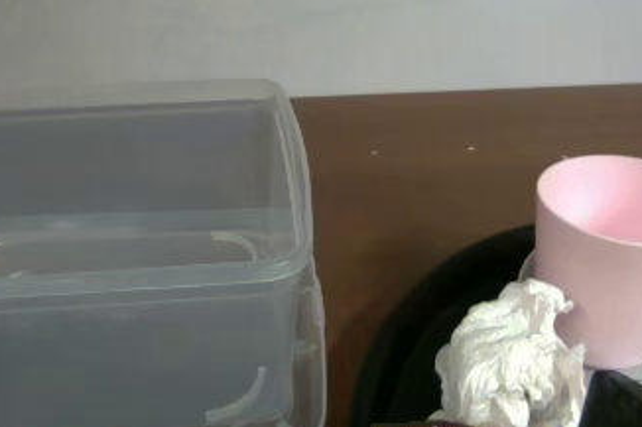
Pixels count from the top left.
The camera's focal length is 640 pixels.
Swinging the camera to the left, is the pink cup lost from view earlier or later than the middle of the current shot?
earlier
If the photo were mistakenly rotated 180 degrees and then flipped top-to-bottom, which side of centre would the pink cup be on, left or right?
left
